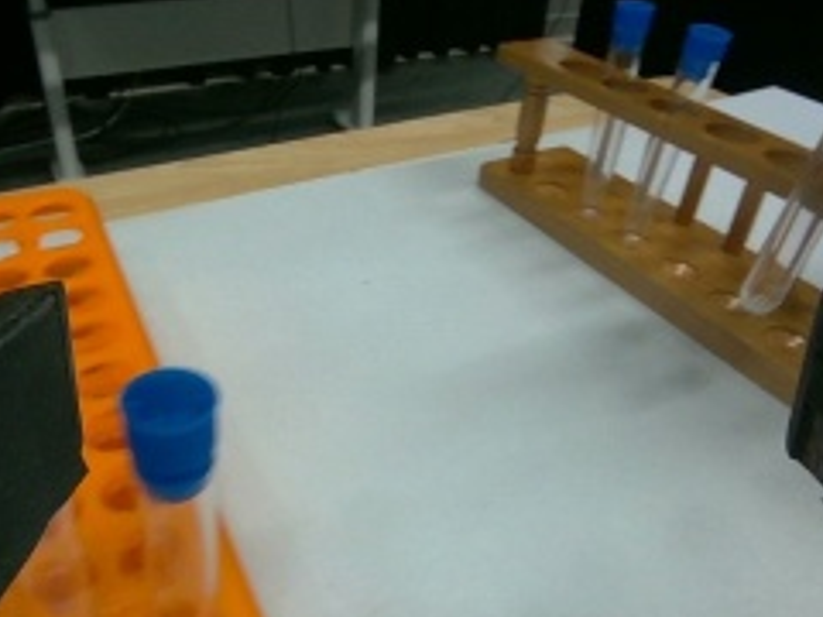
(1) Could you tell me the width of the blue cap at [169, 395]?
Solution: The blue cap at [169, 395] is approximately 1.4 cm in width.
(2) Can u tell how long the blue cap at [169, 395] is
Solution: The true length of the blue cap at [169, 395], not its pixel size, is 2.2 cm.
(3) which one is more distant the blue cap at [169, 395] or the wooden rack
Solution: Between the blue cap at [169, 395] and the wooden rack, the object deeper in the scene is the wooden rack.
